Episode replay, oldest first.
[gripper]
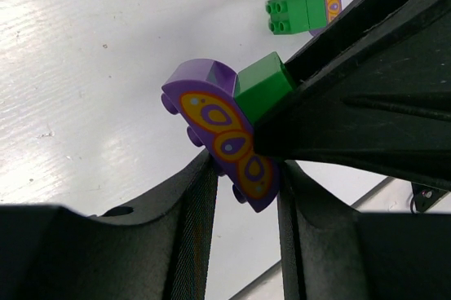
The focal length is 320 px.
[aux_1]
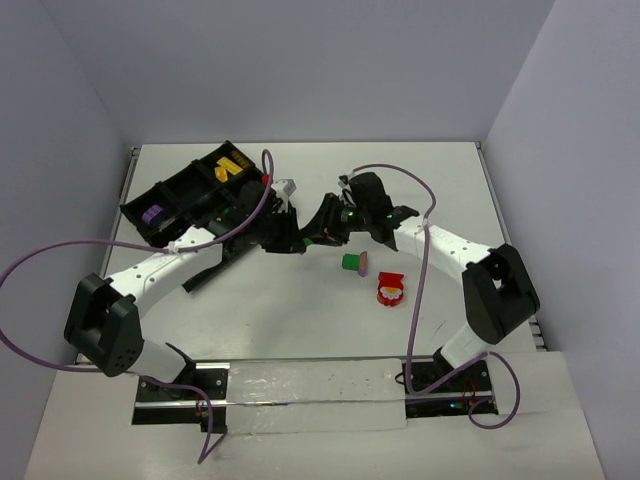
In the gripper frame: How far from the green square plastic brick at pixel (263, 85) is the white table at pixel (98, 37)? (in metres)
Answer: 0.177 m
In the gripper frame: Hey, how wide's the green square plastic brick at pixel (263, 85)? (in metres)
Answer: 0.020 m
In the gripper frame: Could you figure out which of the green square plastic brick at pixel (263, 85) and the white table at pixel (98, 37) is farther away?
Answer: The white table
